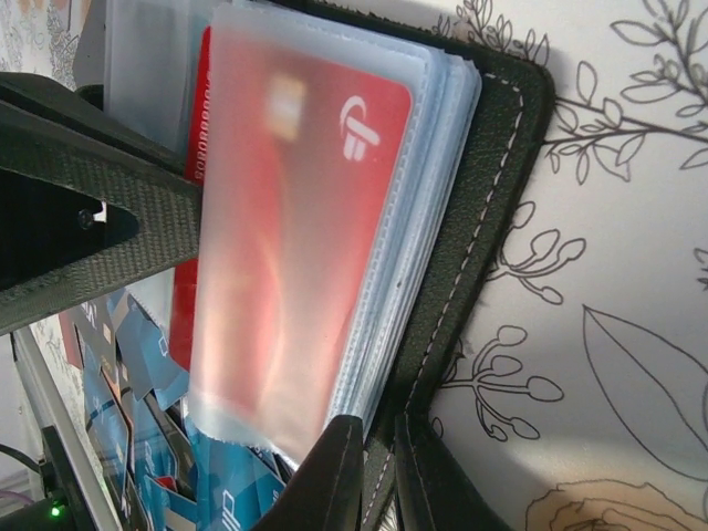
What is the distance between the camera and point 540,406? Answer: 2.9 in
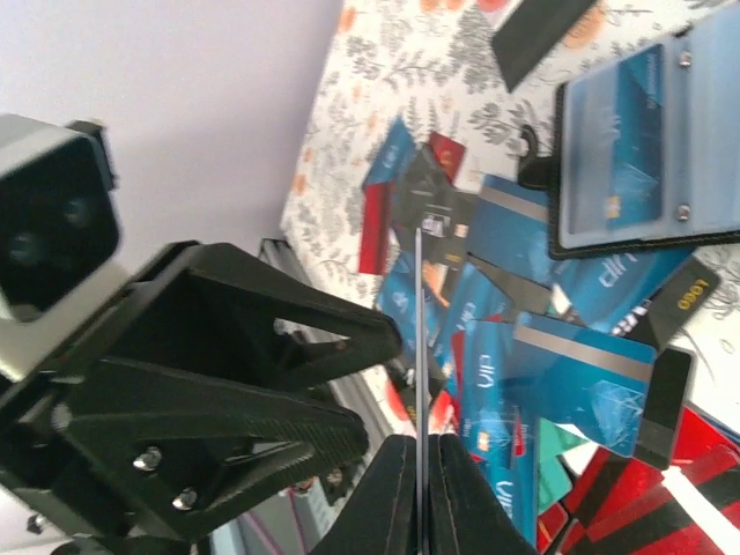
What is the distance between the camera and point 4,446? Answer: 5.6 in
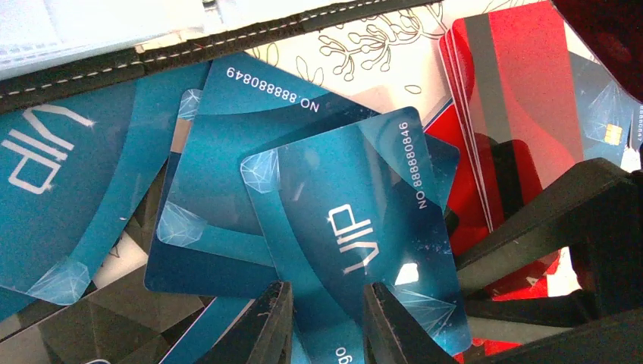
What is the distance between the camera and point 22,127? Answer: 2.9 in
